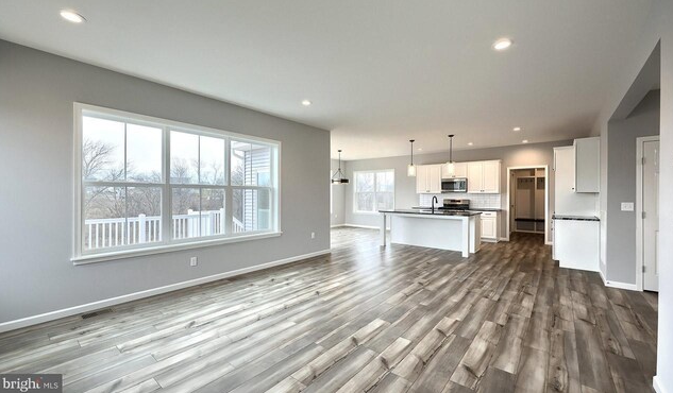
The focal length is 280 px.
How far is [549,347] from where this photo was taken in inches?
94.0

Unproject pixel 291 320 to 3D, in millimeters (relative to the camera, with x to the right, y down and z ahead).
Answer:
(-463, 1285, 2930)

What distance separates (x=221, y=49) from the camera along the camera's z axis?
2.80 meters

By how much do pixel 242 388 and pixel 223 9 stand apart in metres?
2.76

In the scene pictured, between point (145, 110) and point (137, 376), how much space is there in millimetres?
2981

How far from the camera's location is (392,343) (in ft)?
8.08

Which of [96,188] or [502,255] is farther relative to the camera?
[502,255]

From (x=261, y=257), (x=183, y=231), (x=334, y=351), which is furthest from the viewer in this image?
(x=261, y=257)

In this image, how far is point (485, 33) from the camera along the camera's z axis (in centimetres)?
246

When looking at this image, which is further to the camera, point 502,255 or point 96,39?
point 502,255

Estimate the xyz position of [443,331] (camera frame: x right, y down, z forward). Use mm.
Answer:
(1014, 1280, 2658)

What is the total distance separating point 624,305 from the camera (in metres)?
3.28

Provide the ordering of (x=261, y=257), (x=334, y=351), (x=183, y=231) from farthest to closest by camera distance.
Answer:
1. (x=261, y=257)
2. (x=183, y=231)
3. (x=334, y=351)

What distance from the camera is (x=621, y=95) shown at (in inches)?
123

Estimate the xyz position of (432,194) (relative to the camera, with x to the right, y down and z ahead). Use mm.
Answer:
(3115, -50, 9170)

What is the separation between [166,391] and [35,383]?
983 millimetres

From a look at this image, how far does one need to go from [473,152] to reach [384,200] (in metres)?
3.45

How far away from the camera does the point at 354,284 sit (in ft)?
13.4

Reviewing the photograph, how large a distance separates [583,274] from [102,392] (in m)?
6.18

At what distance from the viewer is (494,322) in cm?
286

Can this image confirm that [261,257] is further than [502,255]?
No

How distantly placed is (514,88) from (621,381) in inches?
127

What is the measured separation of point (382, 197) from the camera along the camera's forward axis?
418 inches
